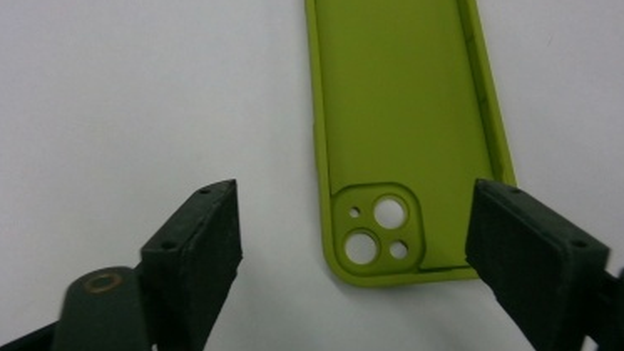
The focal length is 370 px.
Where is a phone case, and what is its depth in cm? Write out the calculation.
Location: (409, 131)
Opposite edges: (314, 135), (501, 121)
Size in the image = √((501 - 314)² + (135 - 121)²) = 188 px
Real size ≈ 7.8 cm
Distance = focal length × real size / size in the image = 370 × 7.8 / 188 = 15.4 cm
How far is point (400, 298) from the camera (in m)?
0.139
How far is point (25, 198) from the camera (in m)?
0.150
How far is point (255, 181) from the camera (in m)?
0.152
